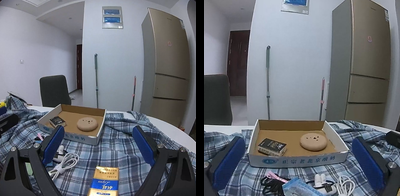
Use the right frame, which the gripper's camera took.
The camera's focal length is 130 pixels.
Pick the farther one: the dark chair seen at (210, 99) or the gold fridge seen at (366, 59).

the gold fridge

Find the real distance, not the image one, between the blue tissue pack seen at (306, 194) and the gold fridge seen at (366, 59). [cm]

114.6cm

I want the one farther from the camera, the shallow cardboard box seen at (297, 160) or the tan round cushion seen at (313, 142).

the tan round cushion

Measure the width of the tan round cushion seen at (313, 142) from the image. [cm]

8.1cm

